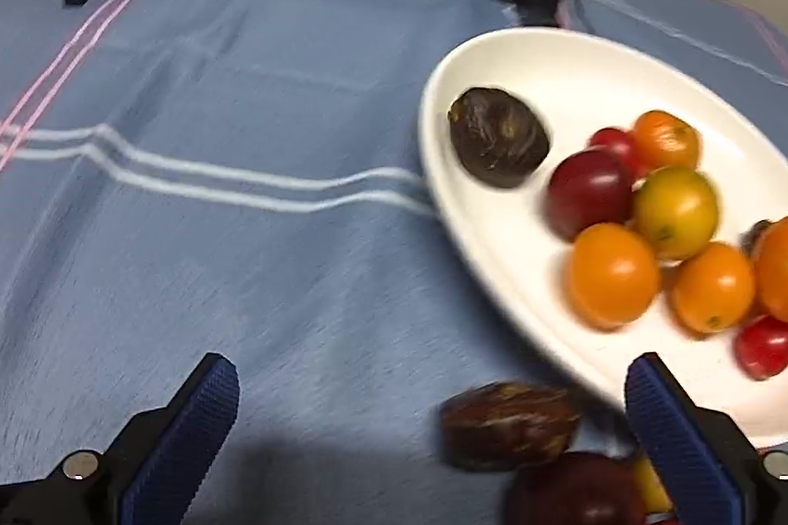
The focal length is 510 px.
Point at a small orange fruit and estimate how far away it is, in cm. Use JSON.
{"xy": [610, 265], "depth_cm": 17.1}
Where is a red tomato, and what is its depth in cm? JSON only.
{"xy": [767, 344], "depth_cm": 17.9}
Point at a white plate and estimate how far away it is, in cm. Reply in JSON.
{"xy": [583, 85], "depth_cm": 29.1}
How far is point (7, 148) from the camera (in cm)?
17.4
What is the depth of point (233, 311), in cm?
16.4
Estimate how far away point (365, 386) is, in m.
0.159
